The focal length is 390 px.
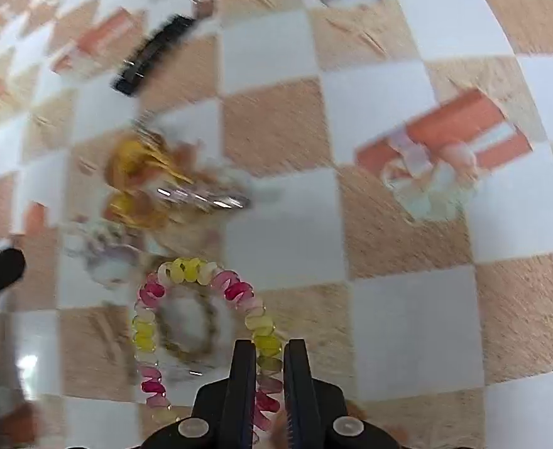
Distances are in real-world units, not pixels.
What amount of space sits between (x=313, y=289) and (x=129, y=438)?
0.490 ft

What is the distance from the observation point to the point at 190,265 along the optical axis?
13.6 centimetres

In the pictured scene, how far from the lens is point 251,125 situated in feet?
0.766

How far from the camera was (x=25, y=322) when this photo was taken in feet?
0.809

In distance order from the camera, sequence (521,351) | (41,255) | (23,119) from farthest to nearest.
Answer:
(23,119) → (41,255) → (521,351)

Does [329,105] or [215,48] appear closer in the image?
[329,105]

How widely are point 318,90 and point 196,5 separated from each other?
142mm

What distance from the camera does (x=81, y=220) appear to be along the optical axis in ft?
0.827

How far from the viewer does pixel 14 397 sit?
0.235 metres

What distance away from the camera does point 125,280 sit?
0.229 meters

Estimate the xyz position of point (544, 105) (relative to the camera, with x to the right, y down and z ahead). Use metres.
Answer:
(0.165, -0.077, 0.189)

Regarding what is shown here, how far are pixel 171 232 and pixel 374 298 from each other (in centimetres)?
12.5

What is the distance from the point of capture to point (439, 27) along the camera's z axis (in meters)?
0.219

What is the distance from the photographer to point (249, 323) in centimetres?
12.9

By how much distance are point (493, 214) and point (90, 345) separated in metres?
0.257

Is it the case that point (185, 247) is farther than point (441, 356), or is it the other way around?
point (185, 247)

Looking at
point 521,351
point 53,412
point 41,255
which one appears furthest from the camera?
point 41,255

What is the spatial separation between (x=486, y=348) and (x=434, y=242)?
0.203 feet

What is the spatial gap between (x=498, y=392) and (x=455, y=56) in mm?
198

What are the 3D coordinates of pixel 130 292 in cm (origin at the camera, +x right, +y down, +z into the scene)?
(-9.1, 4.2, 22.6)

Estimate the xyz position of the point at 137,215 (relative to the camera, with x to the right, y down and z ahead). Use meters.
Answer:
(-0.089, -0.007, 0.239)

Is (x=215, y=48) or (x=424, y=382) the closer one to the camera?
(x=424, y=382)

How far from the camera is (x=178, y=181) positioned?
236mm
